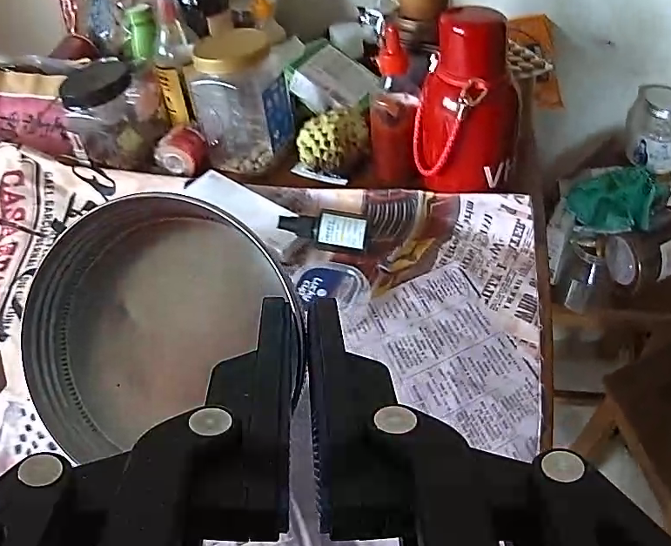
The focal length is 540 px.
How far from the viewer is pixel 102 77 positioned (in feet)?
1.79

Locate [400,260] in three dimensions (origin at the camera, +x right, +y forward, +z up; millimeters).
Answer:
(62, 511, 11)

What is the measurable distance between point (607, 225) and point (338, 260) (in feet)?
1.42

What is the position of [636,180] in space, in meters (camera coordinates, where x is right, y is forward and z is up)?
(0.438, 0.682, 0.115)

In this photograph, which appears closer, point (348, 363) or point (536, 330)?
point (348, 363)

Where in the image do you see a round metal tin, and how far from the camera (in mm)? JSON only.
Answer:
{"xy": [157, 313], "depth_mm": 134}

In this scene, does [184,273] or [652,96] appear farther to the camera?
[652,96]

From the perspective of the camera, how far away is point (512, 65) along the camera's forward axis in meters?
0.57

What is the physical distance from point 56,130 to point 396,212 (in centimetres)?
47.5

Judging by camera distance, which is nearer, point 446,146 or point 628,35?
point 446,146

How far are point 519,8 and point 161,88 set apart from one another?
0.53 metres

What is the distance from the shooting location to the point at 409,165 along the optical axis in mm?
583

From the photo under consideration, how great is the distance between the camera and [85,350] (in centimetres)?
13.1

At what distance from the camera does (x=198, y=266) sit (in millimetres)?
133

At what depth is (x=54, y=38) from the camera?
891mm

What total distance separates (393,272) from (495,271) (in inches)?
3.79

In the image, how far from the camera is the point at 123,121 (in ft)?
1.92

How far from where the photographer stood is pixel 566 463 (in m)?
0.07
